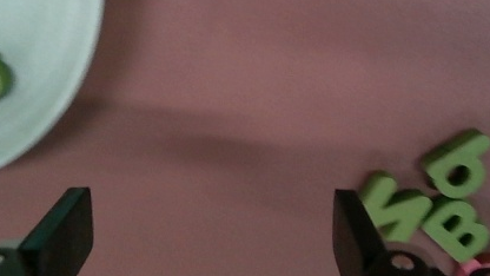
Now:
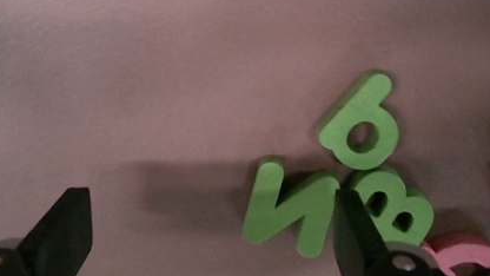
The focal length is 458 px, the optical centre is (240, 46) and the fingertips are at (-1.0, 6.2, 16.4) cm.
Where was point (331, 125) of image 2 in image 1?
[439, 161]
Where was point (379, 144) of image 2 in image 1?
[468, 183]
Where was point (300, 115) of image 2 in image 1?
[413, 148]
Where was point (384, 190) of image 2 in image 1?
[460, 215]
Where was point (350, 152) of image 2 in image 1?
[445, 183]
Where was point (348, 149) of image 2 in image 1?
[444, 180]
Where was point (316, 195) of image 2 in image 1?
[414, 207]
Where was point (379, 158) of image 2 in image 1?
[464, 192]
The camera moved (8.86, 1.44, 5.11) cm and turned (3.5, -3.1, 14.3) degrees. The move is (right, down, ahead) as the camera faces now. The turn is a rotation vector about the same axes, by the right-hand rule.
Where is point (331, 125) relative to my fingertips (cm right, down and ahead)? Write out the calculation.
Same point in image 1: (439, 161)
Lens distortion: small
Corrected for the turn = (439, 161) rotated by (-3.5, 3.1, -14.3) degrees = (499, 136)
Shift in x = 499 - 331 = 168 px
Pixels from centre = 499 - 240 = 259 px
Depth = (focal length · move right - pixels from centre · move ahead) / shift = (458 · 8.86 - 259 · 5.11) / 168 = (4057.88 - 1323.49) / 168 = 2734.39 / 168 = 16.3 cm
Right of the camera = (x - centre x) · depth / focal length = (331 - 240) · 16.3 / 458 = 3.2 cm
Down from the camera = (y - centre y) · depth / focal length = (125 - 46) · 16.3 / 458 = 2.8 cm
Offset = (right, down, depth) - fingertips = (3.2, 2.8, 16.3) - (-1.0, 6.2, 16.4) = (4.2, -3.4, -0.1) cm
Between the fingers? no
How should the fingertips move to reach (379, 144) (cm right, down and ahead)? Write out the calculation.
Same point in image 1: (468, 183)
Lens distortion: small
Corrected for the turn = (468, 183) rotated by (-3.5, 3.1, -14.3) degrees = (536, 151)
Shift in x = 536 - 379 = 157 px
Pixels from centre = 536 - 240 = 296 px
Depth = (focal length · move right - pixels from centre · move ahead) / shift = (458 · 8.86 - 296 · 5.11) / 157 = (4057.88 - 1512.56) / 157 = 2545.32 / 157 = 16.2 cm
Right of the camera = (x - centre x) · depth / focal length = (379 - 240) · 16.2 / 458 = 4.9 cm
Down from the camera = (y - centre y) · depth / focal length = (144 - 46) · 16.2 / 458 = 3.5 cm
Offset = (right, down, depth) - fingertips = (4.9, 3.5, 16.2) - (-1.0, 6.2, 16.4) = (5.9, -2.7, -0.2) cm
Between the fingers? no
